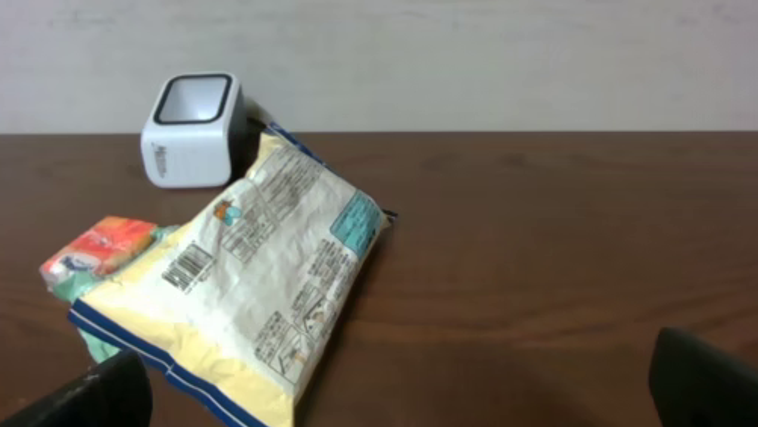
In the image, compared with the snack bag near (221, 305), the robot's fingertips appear lower.
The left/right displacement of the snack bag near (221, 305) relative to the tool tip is 3 inches to the left.
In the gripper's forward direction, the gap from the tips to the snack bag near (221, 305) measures 5 inches.
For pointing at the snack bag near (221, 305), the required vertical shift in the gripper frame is down.
